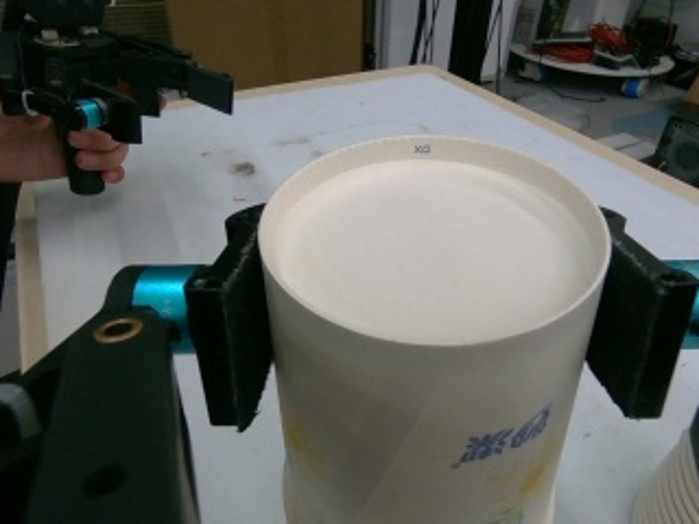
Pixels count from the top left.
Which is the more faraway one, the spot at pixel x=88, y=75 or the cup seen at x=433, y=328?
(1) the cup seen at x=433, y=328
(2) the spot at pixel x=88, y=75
2
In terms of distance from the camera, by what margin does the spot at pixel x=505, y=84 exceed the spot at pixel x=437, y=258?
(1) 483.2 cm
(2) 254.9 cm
2
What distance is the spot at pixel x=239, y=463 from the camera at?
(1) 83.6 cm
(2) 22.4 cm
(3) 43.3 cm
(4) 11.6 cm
2
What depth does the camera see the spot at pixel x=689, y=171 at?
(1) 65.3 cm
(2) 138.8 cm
2
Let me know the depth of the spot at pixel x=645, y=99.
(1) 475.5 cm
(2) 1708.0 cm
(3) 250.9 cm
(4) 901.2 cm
3
